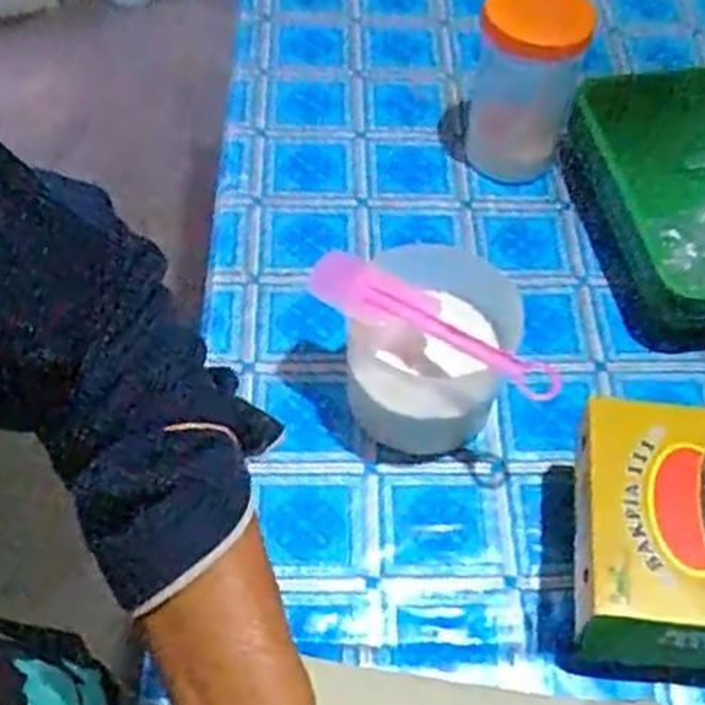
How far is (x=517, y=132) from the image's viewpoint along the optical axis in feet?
2.839

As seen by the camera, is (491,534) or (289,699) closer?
(289,699)

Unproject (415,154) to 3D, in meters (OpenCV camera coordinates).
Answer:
(0.063, -0.196, 0.876)

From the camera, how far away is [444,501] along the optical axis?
25.66 inches

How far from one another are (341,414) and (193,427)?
38.4 centimetres

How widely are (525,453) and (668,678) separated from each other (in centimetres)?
20.0

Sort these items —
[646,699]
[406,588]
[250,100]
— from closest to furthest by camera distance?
[646,699] → [406,588] → [250,100]

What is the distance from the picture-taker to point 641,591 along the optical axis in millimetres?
503

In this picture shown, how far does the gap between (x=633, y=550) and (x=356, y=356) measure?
23.1cm

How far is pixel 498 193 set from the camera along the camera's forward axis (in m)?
0.860

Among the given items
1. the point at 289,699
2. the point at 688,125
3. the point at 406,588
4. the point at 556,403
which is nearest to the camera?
the point at 289,699

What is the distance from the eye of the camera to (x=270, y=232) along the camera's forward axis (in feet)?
2.707

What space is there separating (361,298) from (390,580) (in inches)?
8.08

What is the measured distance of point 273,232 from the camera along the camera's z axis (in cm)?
83.4

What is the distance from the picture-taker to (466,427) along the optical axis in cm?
69.6

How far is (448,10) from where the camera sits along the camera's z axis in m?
1.029

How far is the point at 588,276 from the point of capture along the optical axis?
2.609ft

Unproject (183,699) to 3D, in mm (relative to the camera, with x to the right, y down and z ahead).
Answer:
(-62, 126, 307)

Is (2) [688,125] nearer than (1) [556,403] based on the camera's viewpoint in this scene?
No

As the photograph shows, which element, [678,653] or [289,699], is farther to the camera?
[678,653]

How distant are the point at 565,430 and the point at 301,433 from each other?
21.3cm

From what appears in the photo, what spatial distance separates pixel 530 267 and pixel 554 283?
2.9 centimetres

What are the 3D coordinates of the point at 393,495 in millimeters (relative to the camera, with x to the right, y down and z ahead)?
(32, 110, 655)
